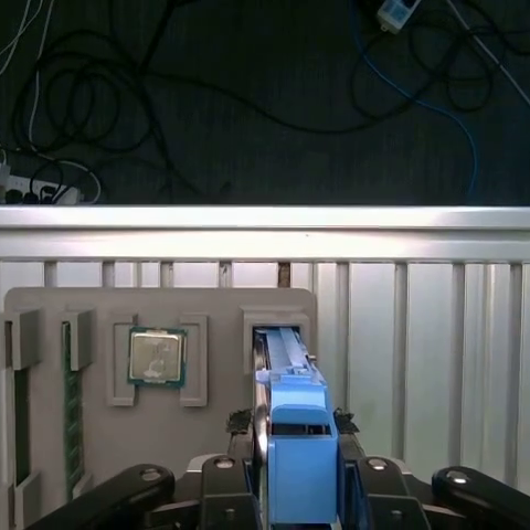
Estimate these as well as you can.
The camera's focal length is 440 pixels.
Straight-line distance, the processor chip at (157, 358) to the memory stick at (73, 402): 6.0 cm.
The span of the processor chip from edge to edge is 3.5 cm.
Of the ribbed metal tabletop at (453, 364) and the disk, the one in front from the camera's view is the disk.
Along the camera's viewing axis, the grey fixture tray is 29.0 cm out.
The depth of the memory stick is 27.4 cm.
